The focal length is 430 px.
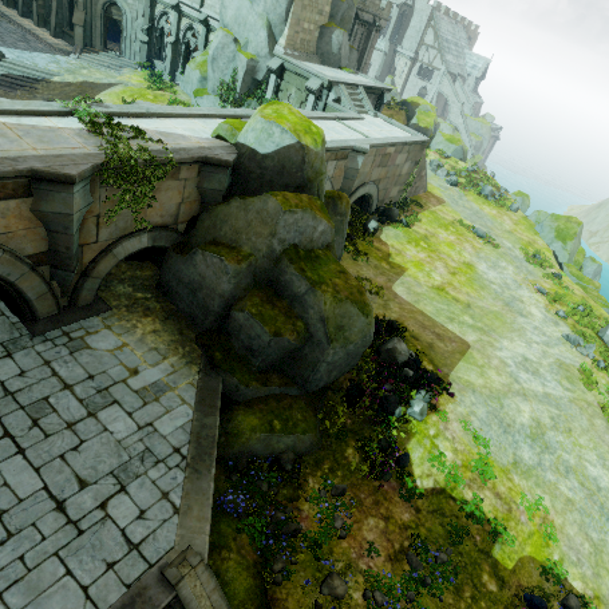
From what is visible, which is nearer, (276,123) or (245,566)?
(245,566)

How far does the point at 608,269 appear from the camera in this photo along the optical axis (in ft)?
190

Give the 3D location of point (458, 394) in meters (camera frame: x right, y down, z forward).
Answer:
(5.94, 3.41, 16.08)

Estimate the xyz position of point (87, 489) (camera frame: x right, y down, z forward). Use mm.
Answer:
(-4829, 4136, 10243)

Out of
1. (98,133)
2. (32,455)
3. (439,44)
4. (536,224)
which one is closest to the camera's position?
(32,455)

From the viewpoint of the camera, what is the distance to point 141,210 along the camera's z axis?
13.8 meters

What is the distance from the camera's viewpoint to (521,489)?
1419cm

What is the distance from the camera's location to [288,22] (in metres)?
27.4

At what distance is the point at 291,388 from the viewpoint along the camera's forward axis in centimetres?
1418

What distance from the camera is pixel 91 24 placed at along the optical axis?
34.8 metres

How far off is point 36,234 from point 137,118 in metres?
6.21

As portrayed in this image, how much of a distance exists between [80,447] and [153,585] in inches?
146

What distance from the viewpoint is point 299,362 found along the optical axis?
14.2 metres

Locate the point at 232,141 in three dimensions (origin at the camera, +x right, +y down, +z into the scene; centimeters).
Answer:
(-269, -625, 1637)

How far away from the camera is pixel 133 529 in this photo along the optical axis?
984 cm

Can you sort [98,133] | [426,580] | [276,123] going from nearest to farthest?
[426,580] → [98,133] → [276,123]

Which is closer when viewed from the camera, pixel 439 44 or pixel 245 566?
pixel 245 566

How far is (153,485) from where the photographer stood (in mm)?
10681

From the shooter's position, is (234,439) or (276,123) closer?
(234,439)

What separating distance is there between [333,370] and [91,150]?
9807 millimetres

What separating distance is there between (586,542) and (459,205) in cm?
2678

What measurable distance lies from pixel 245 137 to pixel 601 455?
1798cm

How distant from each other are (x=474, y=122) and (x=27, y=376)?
2772 inches
